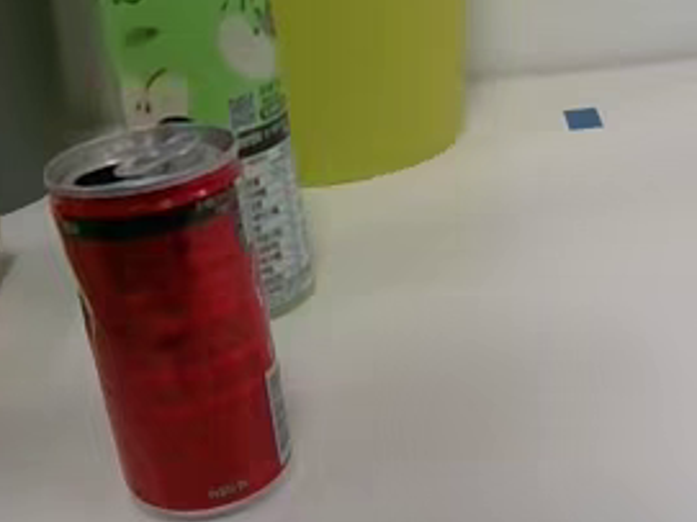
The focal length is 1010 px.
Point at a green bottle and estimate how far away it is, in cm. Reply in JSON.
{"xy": [191, 32], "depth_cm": 34.9}
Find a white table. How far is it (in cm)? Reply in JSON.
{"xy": [561, 505], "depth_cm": 28.5}
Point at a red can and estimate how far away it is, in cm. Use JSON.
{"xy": [176, 325], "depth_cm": 26.6}
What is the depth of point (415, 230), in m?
0.47
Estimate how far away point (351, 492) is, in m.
0.30
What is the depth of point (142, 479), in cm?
29.6
